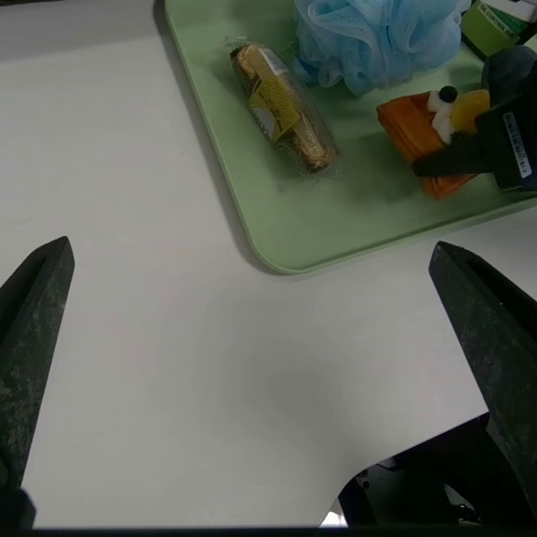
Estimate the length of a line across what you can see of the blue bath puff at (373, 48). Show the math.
Physical span: about 12.3 cm
Edges: (297, 48), (459, 48)
Span in pixels = 459 - 297 = 162 px
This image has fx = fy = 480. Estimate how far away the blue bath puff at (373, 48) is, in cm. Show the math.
Depth = focal length * physical span / span in pixels = 480 * 12.3 / 162 = 36.4 cm
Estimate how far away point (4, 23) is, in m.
0.367
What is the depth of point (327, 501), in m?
0.320
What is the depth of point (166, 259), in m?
0.343
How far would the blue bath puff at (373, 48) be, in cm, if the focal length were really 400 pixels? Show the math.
Depth = focal length * physical span / span in pixels = 400 * 12.3 / 162 = 30.4 cm
